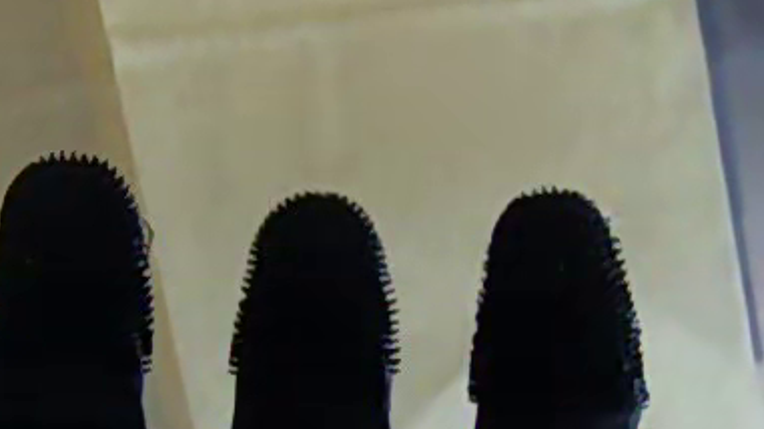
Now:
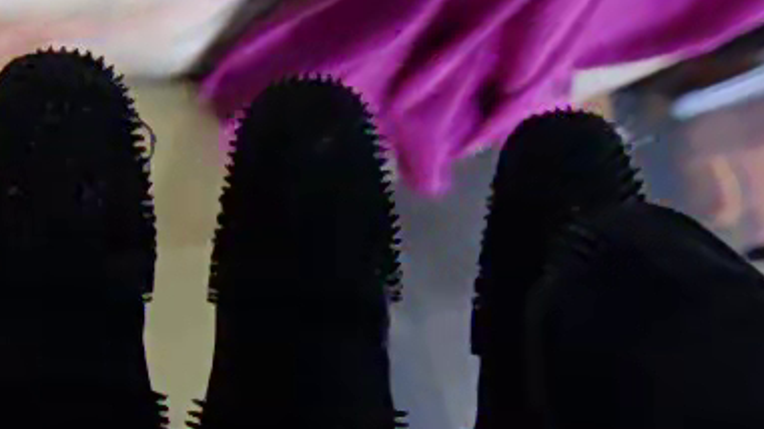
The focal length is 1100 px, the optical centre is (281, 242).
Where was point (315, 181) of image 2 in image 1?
moved
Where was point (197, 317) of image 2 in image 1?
out of view
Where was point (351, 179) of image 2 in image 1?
moved
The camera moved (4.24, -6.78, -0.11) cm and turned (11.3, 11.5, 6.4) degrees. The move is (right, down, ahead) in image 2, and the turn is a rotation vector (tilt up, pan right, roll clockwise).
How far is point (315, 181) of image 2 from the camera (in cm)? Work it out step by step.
Match in image 1: it moved, so can't triangulate
Depth ≈ 10.8 cm
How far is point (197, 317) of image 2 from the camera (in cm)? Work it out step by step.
Match in image 1: out of view, so can't triangulate
Depth ≈ 34.1 cm
